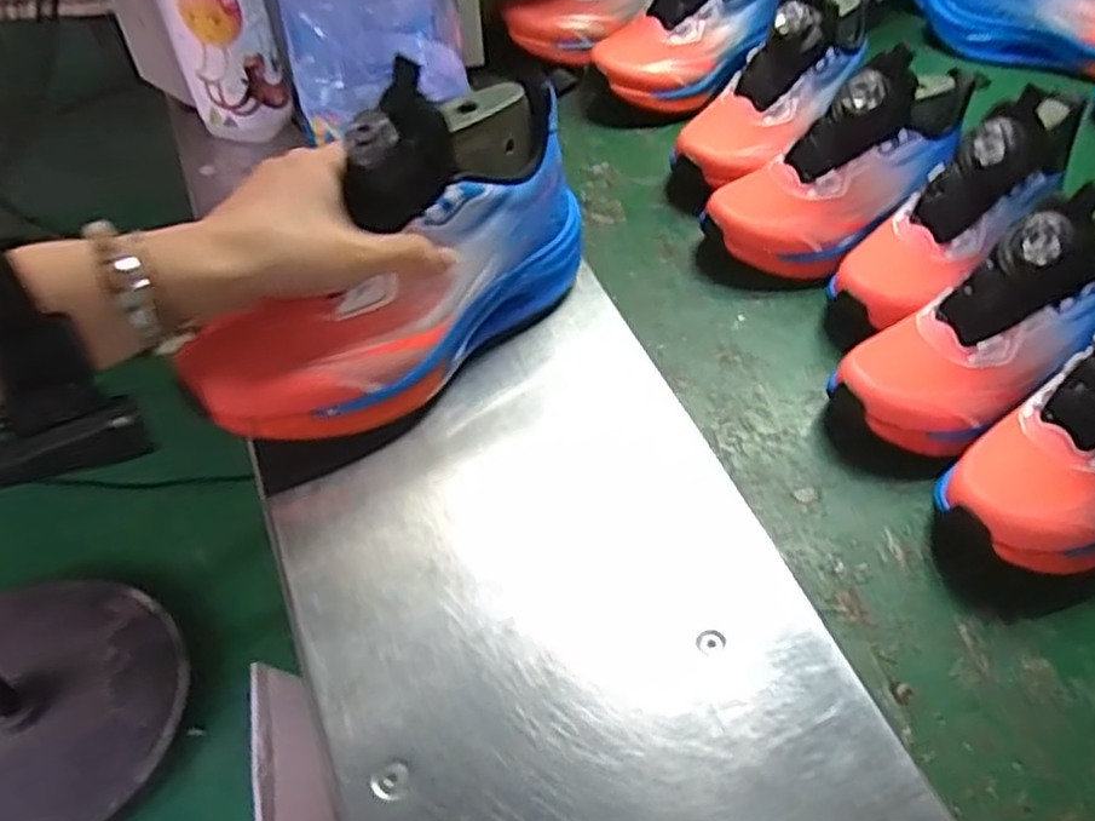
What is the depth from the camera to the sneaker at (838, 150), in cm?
60.8
